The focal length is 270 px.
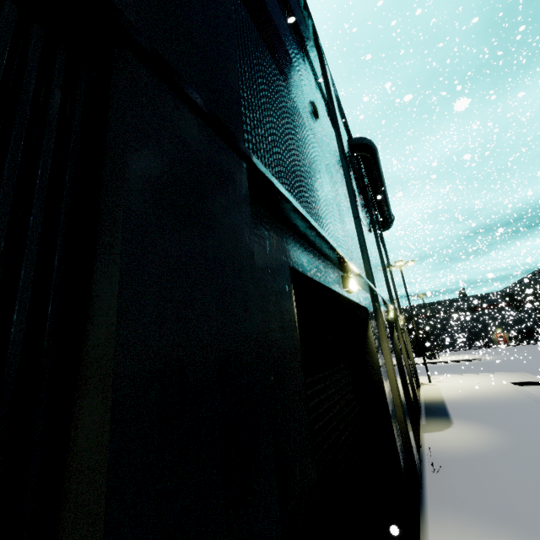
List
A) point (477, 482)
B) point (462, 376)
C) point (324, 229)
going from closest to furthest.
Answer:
point (324, 229) → point (477, 482) → point (462, 376)

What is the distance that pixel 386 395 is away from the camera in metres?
6.43

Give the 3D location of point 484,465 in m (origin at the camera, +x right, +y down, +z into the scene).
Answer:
(5.87, 5.34, 7.38)

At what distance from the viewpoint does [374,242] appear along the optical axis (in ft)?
48.8

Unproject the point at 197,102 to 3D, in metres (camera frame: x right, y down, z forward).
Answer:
(-0.39, -0.90, 1.46)

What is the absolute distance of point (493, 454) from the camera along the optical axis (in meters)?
7.96

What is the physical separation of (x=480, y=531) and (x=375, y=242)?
43.2 feet

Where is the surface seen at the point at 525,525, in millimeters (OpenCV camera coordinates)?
(4727, 4727, 5000)

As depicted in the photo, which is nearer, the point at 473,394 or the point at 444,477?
the point at 444,477

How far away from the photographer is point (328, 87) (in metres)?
10.4

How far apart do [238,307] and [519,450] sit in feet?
36.9

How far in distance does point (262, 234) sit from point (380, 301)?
702cm

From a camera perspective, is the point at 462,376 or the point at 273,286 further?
the point at 462,376

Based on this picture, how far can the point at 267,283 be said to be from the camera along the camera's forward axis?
7.50 ft

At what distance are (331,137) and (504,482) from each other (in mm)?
10244

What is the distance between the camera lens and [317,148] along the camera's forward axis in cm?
596

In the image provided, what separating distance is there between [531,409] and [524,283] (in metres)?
87.1

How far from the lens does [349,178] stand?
9.17 m

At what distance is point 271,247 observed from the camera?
99.2 inches

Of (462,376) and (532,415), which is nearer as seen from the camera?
(532,415)

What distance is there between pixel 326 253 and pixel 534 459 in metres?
9.07

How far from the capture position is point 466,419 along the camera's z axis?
11.4 meters

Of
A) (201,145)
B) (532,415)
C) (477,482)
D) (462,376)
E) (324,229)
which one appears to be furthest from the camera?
(462,376)
